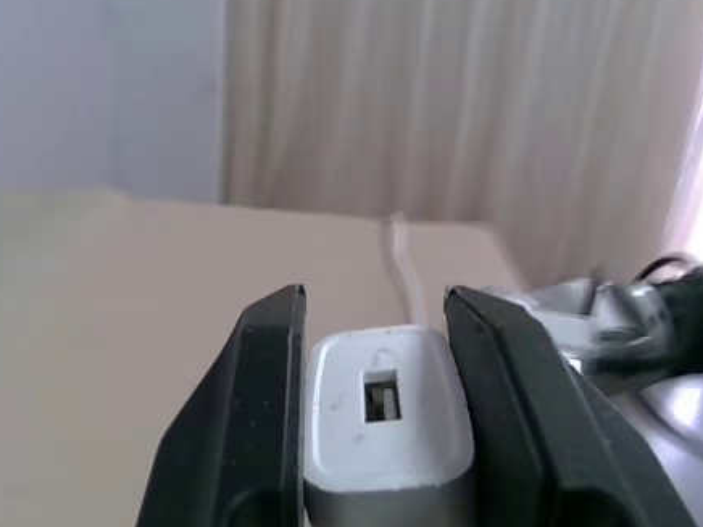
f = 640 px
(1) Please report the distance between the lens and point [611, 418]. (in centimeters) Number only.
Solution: 6.6
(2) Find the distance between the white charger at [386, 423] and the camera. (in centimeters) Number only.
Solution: 7.8
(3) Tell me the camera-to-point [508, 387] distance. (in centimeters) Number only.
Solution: 7.0
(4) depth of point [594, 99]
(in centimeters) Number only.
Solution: 144.6
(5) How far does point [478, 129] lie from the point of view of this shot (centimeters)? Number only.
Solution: 151.3
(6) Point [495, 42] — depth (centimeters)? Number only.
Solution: 142.9
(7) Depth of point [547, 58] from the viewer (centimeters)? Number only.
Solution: 142.8
